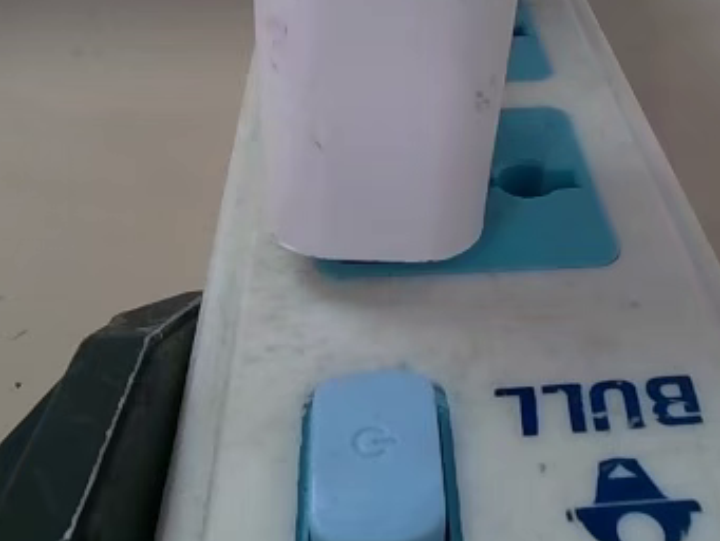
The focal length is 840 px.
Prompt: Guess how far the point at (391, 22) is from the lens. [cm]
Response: approx. 6.9 cm

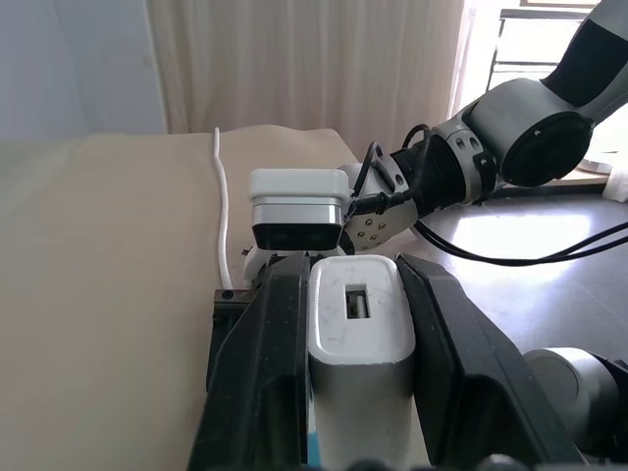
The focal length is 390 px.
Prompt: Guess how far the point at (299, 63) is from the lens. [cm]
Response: approx. 134.4 cm

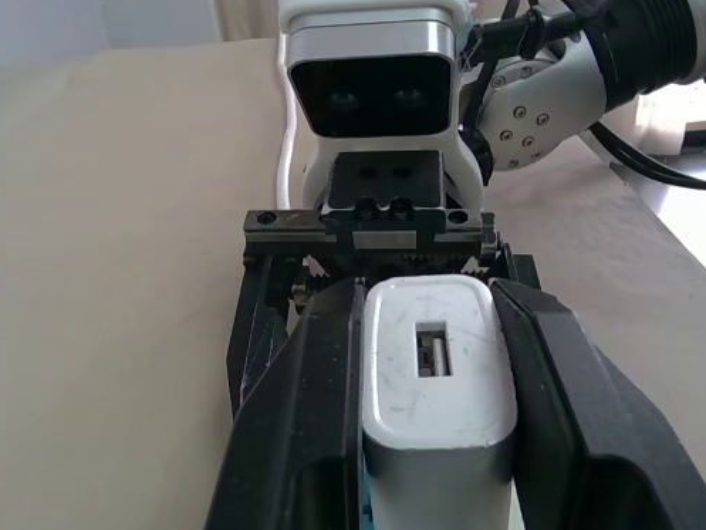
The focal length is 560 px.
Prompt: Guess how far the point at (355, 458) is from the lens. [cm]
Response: approx. 6.3 cm

